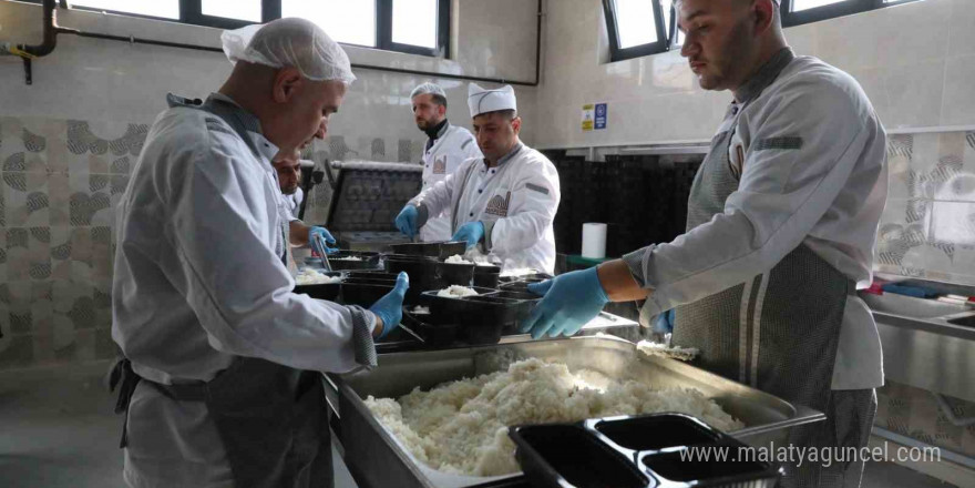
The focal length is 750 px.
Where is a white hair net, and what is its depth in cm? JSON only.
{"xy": [289, 49], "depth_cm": 140.6}
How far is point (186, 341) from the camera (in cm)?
133.2
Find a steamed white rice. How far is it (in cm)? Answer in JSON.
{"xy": [512, 402], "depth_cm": 135.0}
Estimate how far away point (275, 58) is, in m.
1.40
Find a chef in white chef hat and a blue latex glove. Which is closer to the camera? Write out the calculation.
Chef in white chef hat: pixel (495, 190), depth ≈ 310.5 cm
Blue latex glove: pixel (565, 304), depth ≈ 154.4 cm
Depths: 154.4 < 310.5
Closer to the camera: blue latex glove
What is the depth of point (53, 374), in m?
4.09
